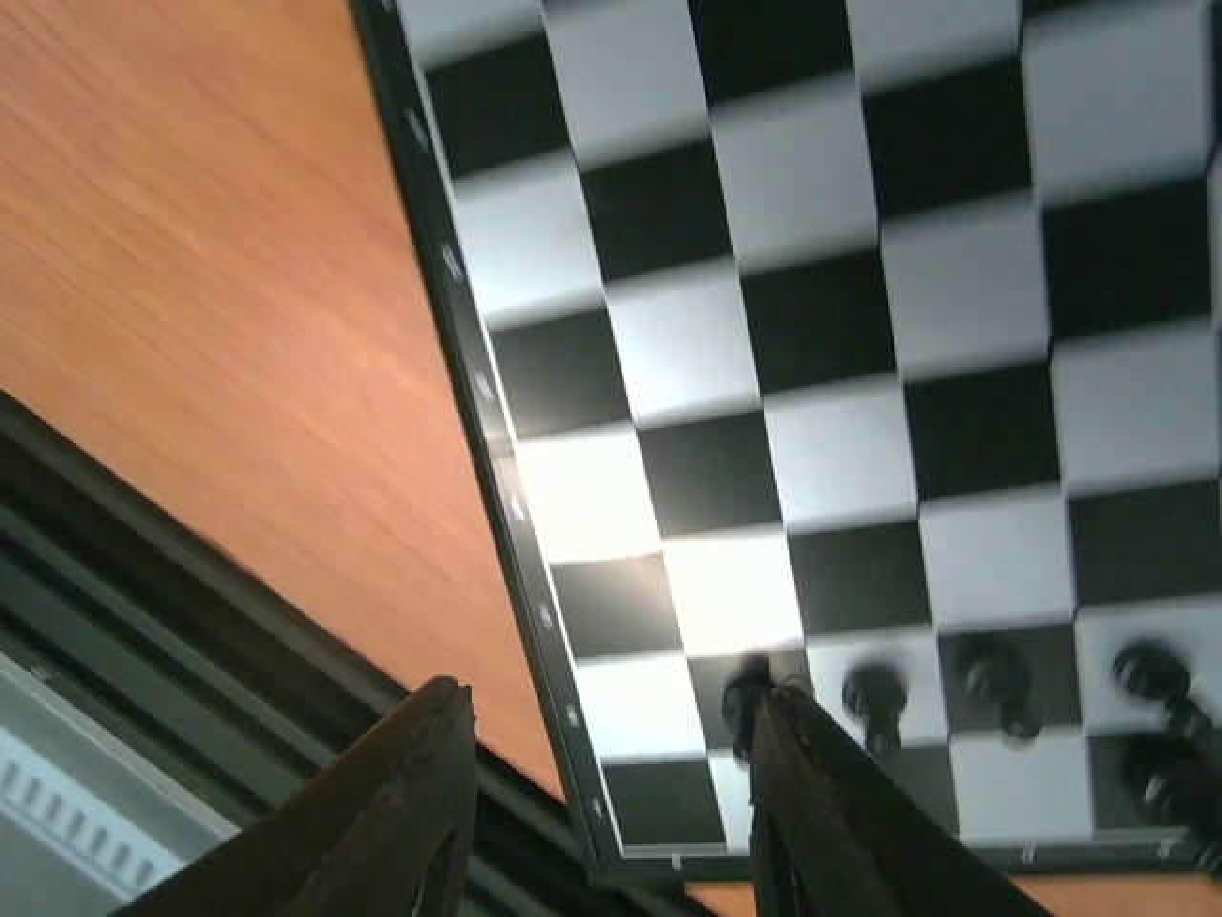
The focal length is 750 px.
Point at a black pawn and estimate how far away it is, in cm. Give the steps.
Pixel: (875, 696)
Edges: (857, 719), (906, 694)
Span in the image = √((906 - 857)² + (719 - 694)²) = 55 px
Physical span ≈ 1.4 cm
Distance = focal length × physical span / span in the image = 750 × 1.4 / 55 = 19.1 cm
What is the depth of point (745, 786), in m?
0.208
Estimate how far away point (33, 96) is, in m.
0.213
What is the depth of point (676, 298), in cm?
17.6
